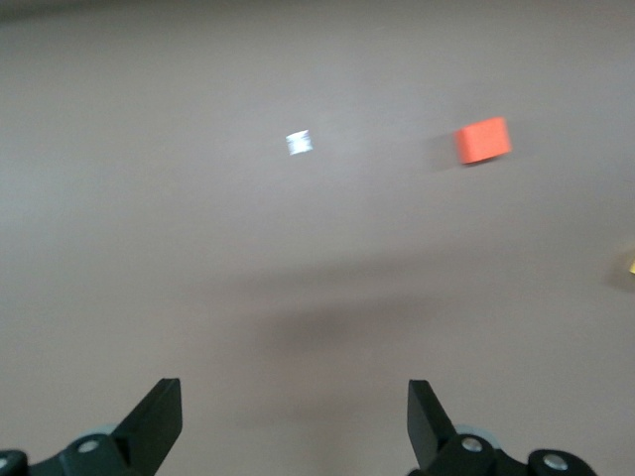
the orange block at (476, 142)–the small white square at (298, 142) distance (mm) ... 250
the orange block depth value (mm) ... 518
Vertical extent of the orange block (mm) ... 47
